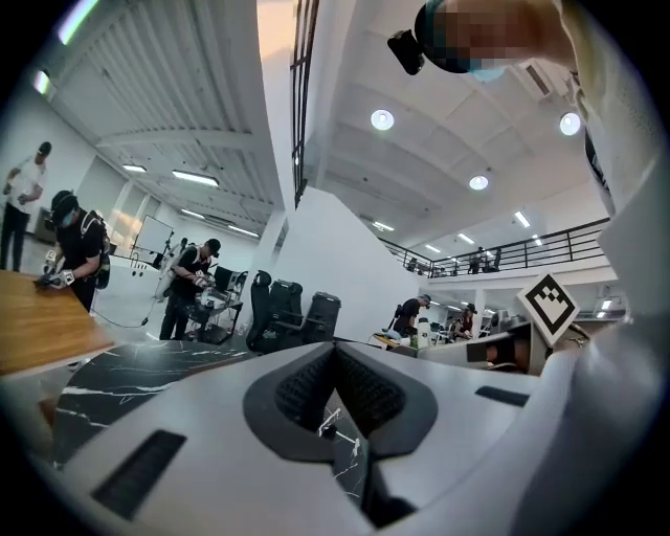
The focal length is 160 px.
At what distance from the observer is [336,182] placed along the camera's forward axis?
21.666 ft

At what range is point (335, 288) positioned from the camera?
12.825ft

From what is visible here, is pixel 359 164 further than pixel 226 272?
Yes

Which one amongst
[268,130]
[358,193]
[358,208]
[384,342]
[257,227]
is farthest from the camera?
[358,208]

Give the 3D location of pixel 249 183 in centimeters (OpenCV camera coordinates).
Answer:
(-173.3, -169.8, 279.6)

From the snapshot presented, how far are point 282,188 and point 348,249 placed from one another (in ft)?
7.506

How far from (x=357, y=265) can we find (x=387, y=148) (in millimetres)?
4069

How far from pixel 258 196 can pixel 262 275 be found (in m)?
2.571

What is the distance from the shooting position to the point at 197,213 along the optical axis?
14.868 feet

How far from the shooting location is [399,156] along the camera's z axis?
14.910 feet

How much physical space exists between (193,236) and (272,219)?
4.495 m

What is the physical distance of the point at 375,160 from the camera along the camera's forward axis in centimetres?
499.6

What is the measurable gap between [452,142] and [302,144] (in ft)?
14.429

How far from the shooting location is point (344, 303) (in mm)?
3928

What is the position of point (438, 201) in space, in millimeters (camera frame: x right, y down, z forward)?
(4430, -2788, 5783)

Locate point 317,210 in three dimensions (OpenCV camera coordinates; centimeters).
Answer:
(-44.9, -149.6, 409.7)

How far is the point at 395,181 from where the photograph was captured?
18.536 ft

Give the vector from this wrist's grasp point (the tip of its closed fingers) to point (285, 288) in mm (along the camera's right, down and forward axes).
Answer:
(-916, 351, 2720)

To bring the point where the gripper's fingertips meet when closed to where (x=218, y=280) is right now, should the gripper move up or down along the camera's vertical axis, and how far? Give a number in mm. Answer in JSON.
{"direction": "down", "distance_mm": 231}

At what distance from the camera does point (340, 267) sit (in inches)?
157.57

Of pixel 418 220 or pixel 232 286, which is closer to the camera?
pixel 232 286

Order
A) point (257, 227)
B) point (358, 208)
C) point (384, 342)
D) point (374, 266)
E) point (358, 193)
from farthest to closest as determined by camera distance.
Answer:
1. point (358, 208)
2. point (358, 193)
3. point (257, 227)
4. point (374, 266)
5. point (384, 342)

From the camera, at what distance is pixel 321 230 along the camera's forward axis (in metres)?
4.028

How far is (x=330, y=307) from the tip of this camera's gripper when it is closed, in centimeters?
303.8

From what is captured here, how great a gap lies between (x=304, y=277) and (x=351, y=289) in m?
1.228

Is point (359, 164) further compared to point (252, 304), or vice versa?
point (359, 164)

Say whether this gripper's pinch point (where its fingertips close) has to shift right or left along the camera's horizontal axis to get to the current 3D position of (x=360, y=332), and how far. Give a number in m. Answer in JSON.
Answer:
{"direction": "right", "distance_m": 0.680}
